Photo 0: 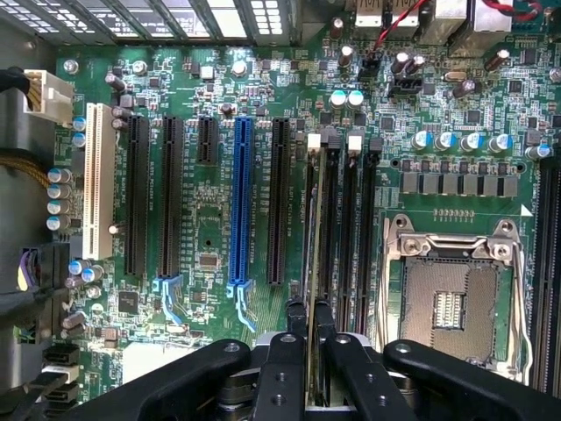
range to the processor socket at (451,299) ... 187 millimetres
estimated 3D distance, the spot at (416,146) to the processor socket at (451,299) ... 85 millimetres
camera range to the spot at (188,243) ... 200 millimetres
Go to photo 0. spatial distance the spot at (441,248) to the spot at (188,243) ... 141 millimetres
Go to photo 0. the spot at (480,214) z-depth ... 186 millimetres
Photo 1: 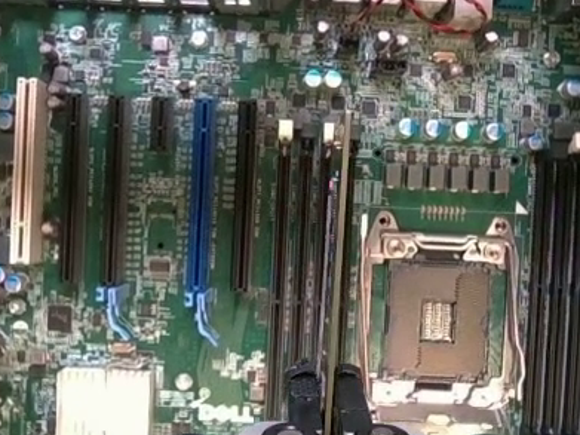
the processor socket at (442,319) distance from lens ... 283 millimetres
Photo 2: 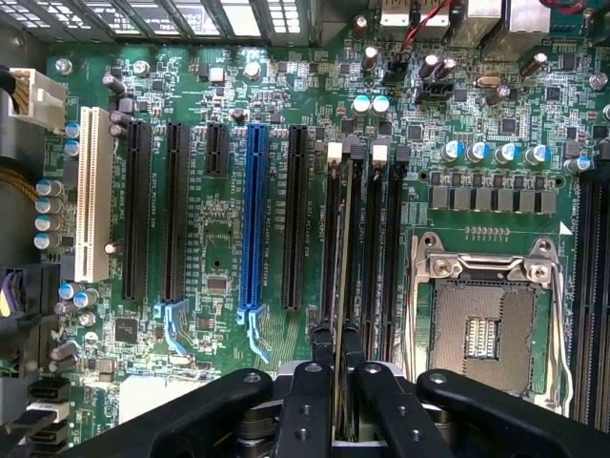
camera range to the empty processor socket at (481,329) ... 185 millimetres
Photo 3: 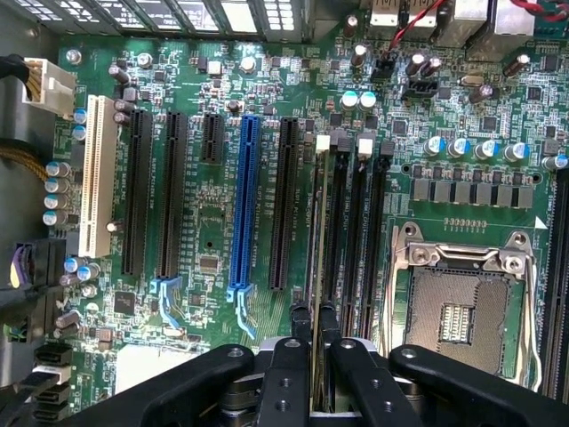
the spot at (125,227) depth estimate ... 188 millimetres
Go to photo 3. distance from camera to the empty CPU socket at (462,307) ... 183 millimetres
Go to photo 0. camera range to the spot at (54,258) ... 193 millimetres
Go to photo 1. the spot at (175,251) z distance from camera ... 281 millimetres
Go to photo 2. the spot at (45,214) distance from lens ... 193 millimetres
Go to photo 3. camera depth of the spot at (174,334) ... 197 millimetres
